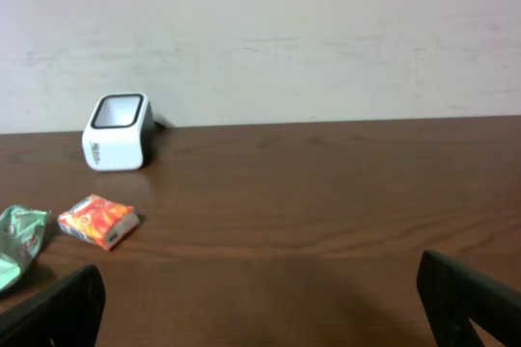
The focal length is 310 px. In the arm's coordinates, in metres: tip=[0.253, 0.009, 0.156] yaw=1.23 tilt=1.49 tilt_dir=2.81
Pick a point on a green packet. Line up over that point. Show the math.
Green packet: at (7, 250)
Spot straight below the gripper: below the picture
Gap right in the picture ≈ -0.239 m
Gap up in the picture ≈ 0.153 m
Picture right, in the arm's axes = (cos(yaw), sin(yaw)) = (cos(1.23), sin(1.23)) = (0.334, 0.942)
Picture up, in the arm's axes = (-sin(yaw), cos(yaw)) = (-0.942, 0.334)
Move = gap right × picture right + gap up × picture up = -0.239 × (0.334, 0.942) + 0.153 × (-0.942, 0.334) = (-0.224, -0.174) m
Target = tip + move = (0.253, 0.009) + (-0.224, -0.174) = (0.029, -0.165) m
Distance to move = √((-0.224)² + (-0.174)²) = 0.284 m
Lined up before moving (within 0.02 m)? 0.284 ≥ 0.02, so no
